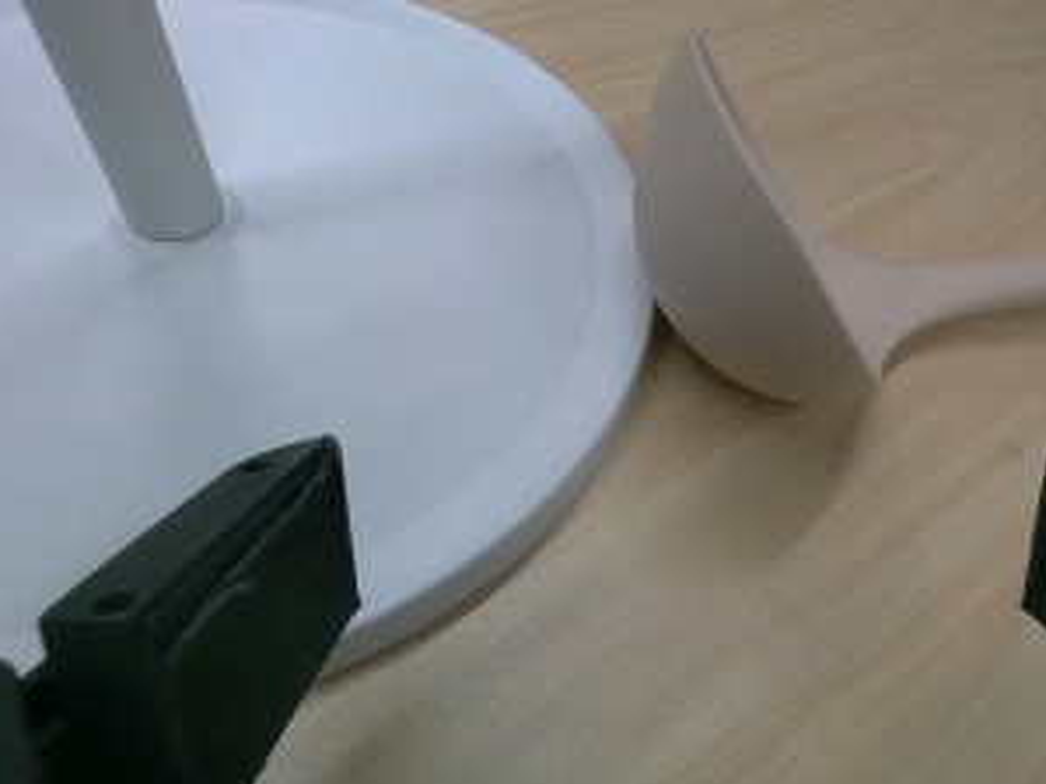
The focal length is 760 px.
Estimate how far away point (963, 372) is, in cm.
18.7
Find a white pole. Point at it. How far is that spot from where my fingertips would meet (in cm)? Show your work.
Where the fingertips would meet: at (680, 470), depth ≈ 11.4 cm
White pole: at (103, 36), depth ≈ 12.6 cm
Ahead = object depth − fingertip depth = 12.6 − 11.4 = 1.2 cm
Right of the fingertips ≈ -9.5 cm
Down from the fingertips ≈ -7.2 cm
Straight-line distance = √(ahead² + right² + down²) = √(1.2² + (-9.5)² + (-7.2)²) = 12.0 cm
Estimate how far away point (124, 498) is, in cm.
12.4
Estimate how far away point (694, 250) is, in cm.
13.6
